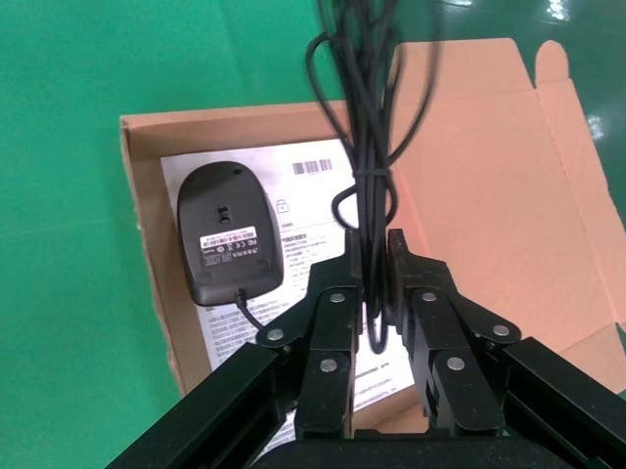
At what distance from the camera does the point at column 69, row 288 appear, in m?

It's 0.265 m away.

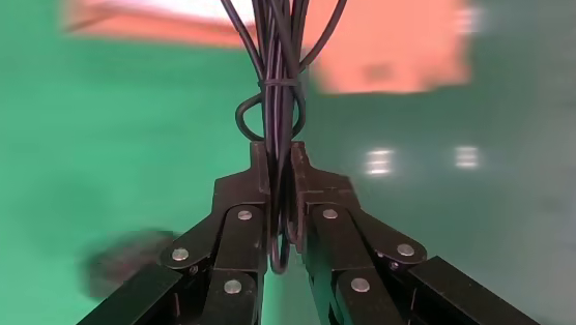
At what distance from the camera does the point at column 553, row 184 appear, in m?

It's 0.877 m away.

